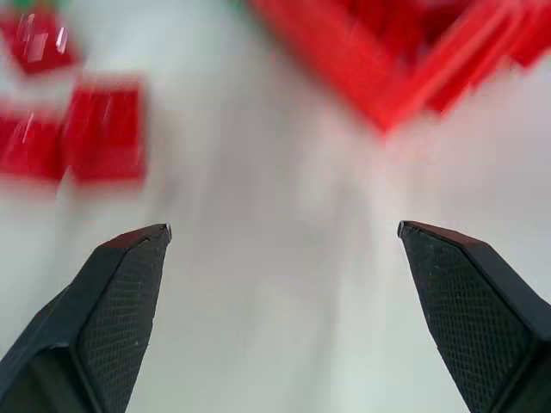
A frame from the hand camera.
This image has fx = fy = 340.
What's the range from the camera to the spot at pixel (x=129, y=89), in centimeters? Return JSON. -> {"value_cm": 17.9}
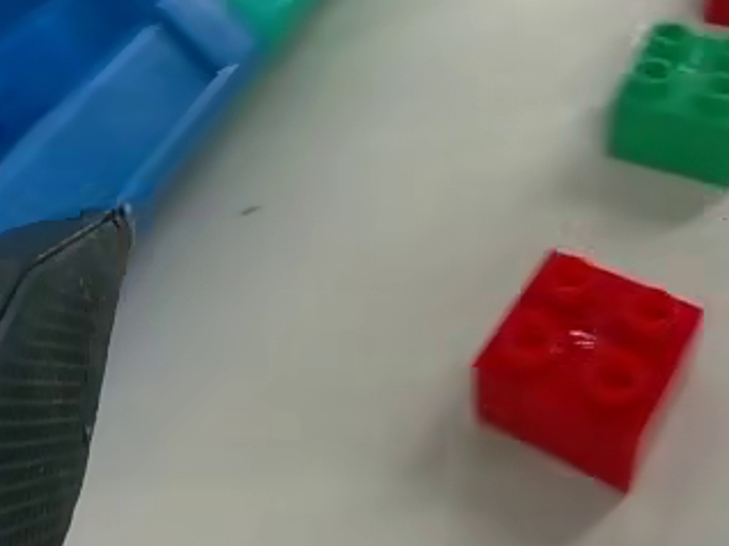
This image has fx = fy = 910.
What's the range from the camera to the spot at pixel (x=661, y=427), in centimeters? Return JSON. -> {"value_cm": 17.2}
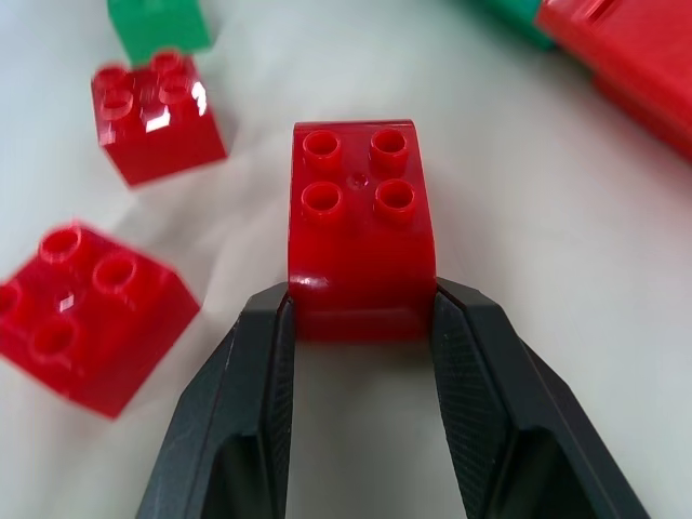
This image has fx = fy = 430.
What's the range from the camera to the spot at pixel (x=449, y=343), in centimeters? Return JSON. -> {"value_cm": 7.8}
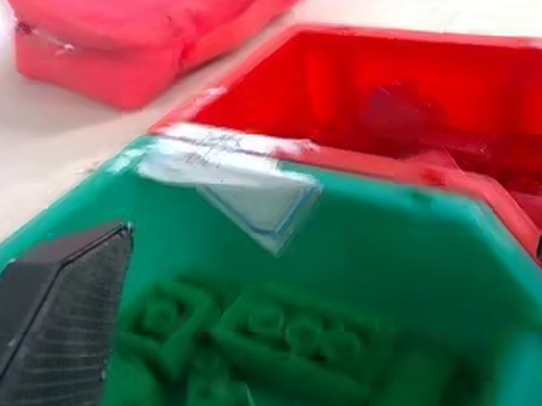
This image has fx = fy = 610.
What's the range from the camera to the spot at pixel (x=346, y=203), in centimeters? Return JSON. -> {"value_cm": 18.9}
